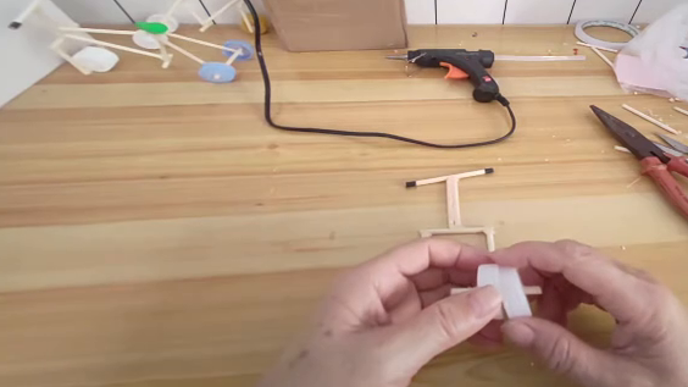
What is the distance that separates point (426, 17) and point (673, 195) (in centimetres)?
42.6

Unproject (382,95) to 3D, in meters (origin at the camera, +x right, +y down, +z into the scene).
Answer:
(0.034, -0.134, 0.403)

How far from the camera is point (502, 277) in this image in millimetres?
197

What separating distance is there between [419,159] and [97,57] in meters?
0.385

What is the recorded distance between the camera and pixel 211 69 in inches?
17.19

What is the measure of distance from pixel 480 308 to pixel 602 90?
0.333m

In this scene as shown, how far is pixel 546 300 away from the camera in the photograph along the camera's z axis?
220mm

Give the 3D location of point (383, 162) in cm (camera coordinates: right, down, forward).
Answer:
(3.1, -3.4, 34.6)

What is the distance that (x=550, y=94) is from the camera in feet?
1.164

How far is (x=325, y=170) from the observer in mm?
353

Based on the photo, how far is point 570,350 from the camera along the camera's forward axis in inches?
6.92

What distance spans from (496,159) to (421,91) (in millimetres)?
141

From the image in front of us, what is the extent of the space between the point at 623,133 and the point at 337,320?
0.960ft

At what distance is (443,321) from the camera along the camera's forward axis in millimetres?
185

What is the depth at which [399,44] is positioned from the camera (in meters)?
0.439

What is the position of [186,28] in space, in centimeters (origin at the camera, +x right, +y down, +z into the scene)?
(-20.7, -28.5, 53.9)

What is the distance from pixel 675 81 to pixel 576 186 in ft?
0.629

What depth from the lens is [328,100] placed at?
41.5 centimetres
